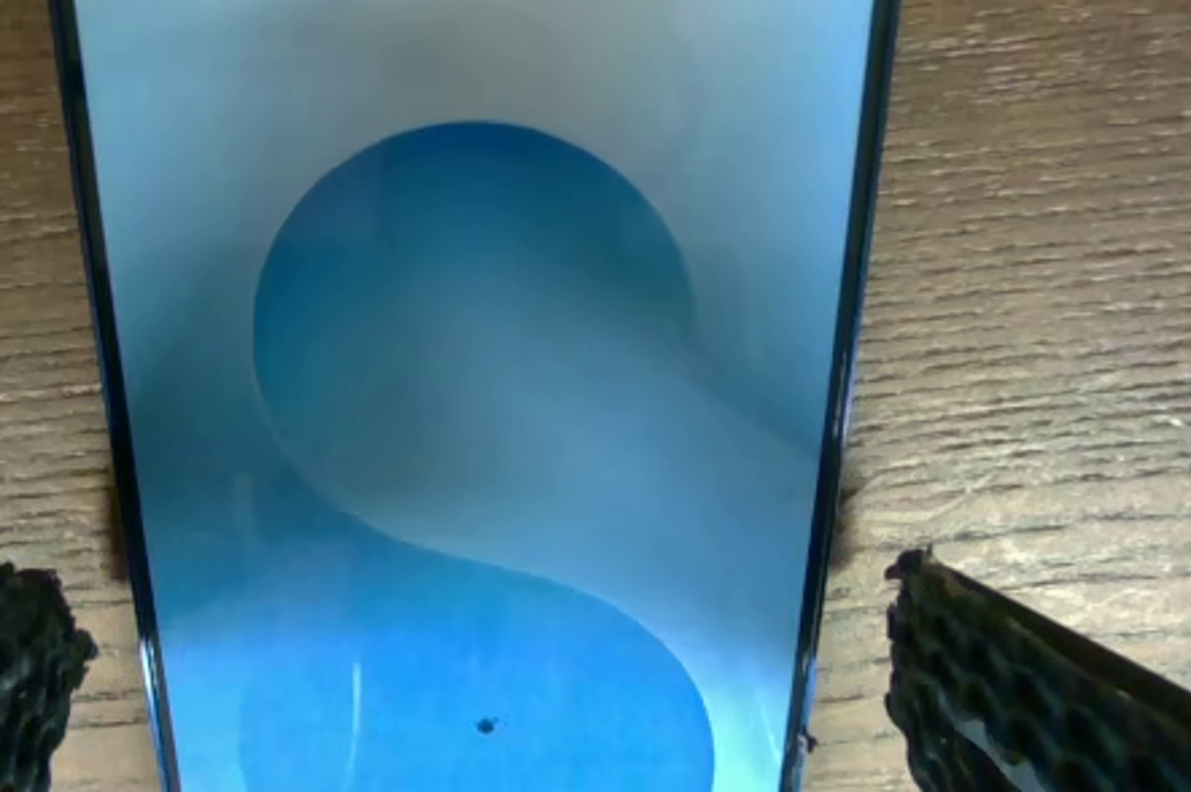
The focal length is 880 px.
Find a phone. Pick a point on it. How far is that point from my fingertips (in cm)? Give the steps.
Where the fingertips would meet: at (481, 618), depth ≈ 9.5 cm
Phone: at (472, 60), depth ≈ 8.2 cm
Forward = object depth - fingertip depth = 8.2 - 9.5 = -1.3 cm
Right of the fingertips ≈ -0.1 cm
Down from the fingertips ≈ -5.7 cm
Total distance = √(forward² + right² + down²) = √((-1.3)² + (-0.1)² + (-5.7)²) = 5.8 cm
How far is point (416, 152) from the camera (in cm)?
8.5
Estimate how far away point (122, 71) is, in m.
0.083
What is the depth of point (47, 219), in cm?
9.2
